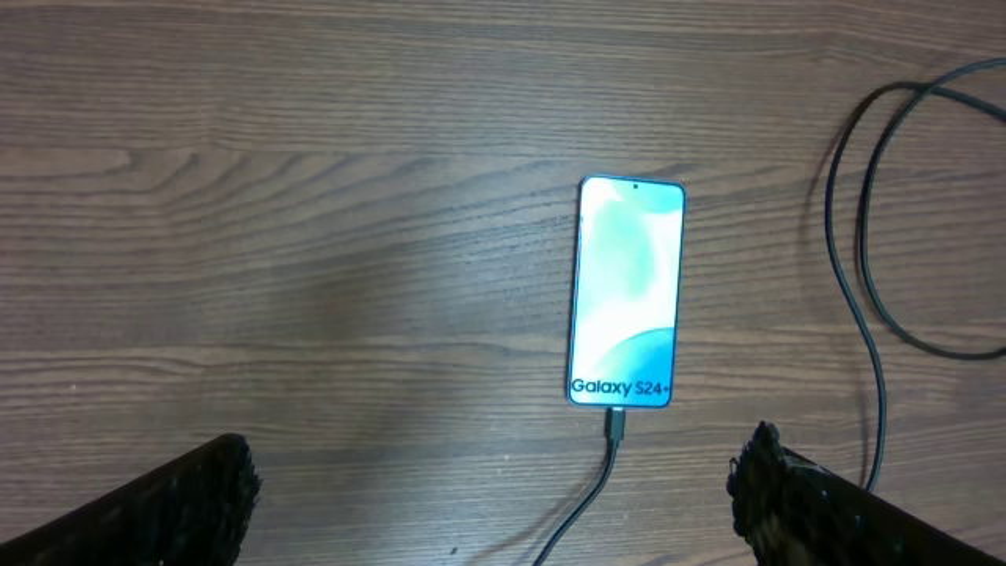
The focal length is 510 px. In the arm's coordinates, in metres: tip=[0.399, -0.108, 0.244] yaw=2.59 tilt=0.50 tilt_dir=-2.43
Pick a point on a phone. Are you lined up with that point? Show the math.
Phone: pixel (631, 235)
Where the gripper would land: (442, 339)
Offset right in the picture ~ 0.128 m
Offset up in the picture ~ 0.072 m
Picture right, in the arm's axes = (cos(yaw), sin(yaw)) = (cos(2.59), sin(2.59)) = (-0.852, 0.524)
Picture up, in the arm's axes = (-sin(yaw), cos(yaw)) = (-0.524, -0.852)
Move = offset right * picture right + offset up * picture up = 0.128 * (-0.852, 0.524) + 0.072 * (-0.524, -0.852) = (-0.147, 0.006) m
Target = tip + move = (0.399, -0.108) + (-0.147, 0.006) = (0.252, -0.102) m
Distance to move = sqrt((-0.147)**2 + 0.006**2) = 0.147 m
Lined up (within 0.02 m)? 0.147 >= 0.02, so no
